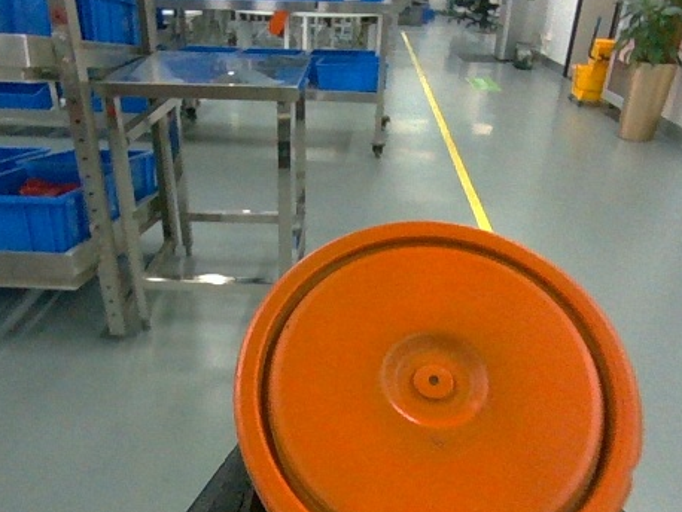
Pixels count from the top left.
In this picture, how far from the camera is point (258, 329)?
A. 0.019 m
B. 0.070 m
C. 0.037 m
B.
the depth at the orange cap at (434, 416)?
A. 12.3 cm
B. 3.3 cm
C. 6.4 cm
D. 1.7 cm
C.
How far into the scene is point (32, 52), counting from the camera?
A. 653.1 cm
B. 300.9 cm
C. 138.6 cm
C.
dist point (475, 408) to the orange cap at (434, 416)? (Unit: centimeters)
0.5 cm
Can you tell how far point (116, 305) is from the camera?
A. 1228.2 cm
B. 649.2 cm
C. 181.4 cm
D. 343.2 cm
C.
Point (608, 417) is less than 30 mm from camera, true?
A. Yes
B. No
B.
